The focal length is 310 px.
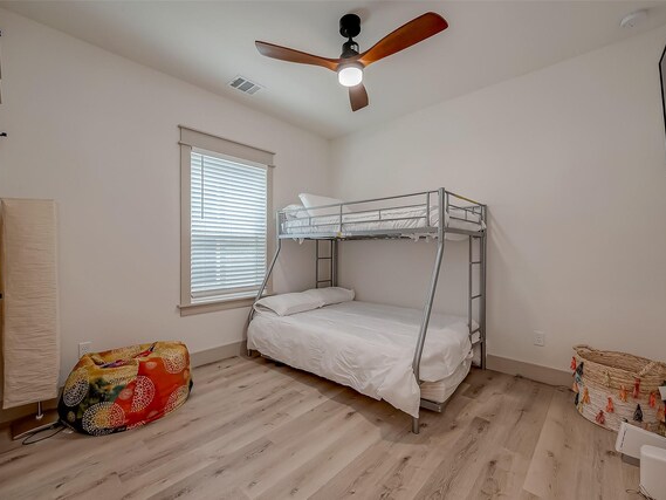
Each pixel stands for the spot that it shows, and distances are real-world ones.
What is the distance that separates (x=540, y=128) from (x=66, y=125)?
3704 millimetres

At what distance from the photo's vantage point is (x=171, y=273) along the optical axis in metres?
2.74

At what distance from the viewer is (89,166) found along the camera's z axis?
229cm

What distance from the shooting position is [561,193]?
100 inches

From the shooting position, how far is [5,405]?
1781 mm

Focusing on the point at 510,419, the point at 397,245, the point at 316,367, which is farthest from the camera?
the point at 397,245

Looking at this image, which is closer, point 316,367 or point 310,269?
point 316,367

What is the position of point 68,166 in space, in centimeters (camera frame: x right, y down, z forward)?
(-191, -60, 220)

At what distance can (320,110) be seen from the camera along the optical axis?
3.39 metres

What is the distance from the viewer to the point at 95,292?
7.57 feet

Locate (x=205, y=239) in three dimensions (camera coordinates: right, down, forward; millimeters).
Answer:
(-1251, -102, 3001)

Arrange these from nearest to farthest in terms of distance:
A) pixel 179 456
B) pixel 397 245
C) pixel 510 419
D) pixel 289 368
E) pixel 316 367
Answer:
pixel 179 456
pixel 510 419
pixel 316 367
pixel 289 368
pixel 397 245

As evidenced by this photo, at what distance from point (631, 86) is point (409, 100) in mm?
1675

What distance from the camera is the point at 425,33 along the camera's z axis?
70.5 inches

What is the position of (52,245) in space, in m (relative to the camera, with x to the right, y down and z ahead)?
(-1.77, -0.03, 1.92)

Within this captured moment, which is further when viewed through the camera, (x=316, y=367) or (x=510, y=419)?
(x=316, y=367)

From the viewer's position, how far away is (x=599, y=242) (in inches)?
94.1

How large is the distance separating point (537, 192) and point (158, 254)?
10.8 ft

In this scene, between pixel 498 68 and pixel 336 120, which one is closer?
pixel 498 68

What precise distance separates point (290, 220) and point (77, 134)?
1889 millimetres

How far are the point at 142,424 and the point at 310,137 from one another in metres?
3.42

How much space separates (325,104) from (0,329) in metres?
3.15

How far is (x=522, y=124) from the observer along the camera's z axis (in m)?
2.74
